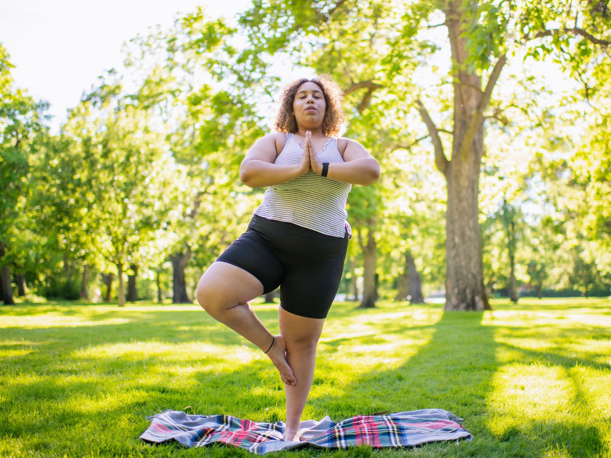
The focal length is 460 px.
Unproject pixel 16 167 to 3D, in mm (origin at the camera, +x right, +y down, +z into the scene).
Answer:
(-11471, -2454, 18314)

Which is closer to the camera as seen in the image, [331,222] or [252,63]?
[331,222]

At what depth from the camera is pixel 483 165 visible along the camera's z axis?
20720mm

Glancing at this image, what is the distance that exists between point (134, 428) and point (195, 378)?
1.76 metres

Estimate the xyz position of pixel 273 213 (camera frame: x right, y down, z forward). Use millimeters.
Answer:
(-190, -88, 2685)

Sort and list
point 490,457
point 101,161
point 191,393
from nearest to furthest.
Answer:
point 490,457, point 191,393, point 101,161

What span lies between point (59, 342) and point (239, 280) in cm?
593

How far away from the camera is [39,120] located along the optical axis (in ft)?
66.5

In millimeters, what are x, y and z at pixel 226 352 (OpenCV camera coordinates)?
(-1122, 1758, 6507)

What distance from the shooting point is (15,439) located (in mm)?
2589

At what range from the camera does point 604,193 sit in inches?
678

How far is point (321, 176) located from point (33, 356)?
187 inches

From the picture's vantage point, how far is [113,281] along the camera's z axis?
130 feet

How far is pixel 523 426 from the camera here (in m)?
2.86

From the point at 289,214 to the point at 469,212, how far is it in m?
10.9

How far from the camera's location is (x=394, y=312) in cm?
1794

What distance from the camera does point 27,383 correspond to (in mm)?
3972

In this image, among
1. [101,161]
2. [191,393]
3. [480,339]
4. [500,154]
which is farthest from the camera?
[101,161]

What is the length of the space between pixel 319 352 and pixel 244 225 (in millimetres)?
19330

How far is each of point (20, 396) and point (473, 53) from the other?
5.32m

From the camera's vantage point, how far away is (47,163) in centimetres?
1842

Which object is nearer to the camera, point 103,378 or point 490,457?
point 490,457

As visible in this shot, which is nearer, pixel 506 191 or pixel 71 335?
pixel 71 335
